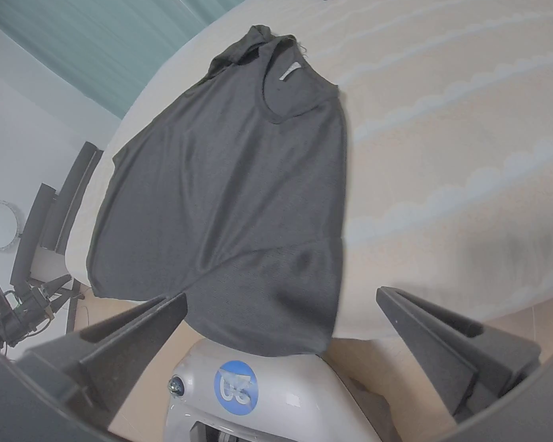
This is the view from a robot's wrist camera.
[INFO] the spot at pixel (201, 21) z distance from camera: 105.5 centimetres
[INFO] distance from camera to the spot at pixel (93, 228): 46.2 centimetres
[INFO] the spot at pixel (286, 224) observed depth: 15.1 centimetres
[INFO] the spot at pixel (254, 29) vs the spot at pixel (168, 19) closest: The spot at pixel (254, 29)
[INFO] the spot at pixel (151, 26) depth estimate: 103.1 centimetres
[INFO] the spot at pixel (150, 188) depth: 30.5 centimetres
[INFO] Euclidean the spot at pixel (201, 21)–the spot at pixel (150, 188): 165.5 centimetres
